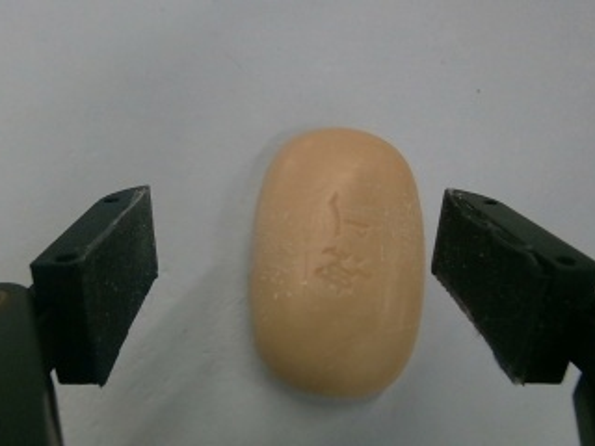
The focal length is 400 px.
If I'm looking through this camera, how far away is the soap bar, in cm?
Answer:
The depth is 12.6 cm.
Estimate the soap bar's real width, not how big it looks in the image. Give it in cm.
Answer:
Best guess: 5.6 cm.
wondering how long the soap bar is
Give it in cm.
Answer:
9.0 cm, roughly.
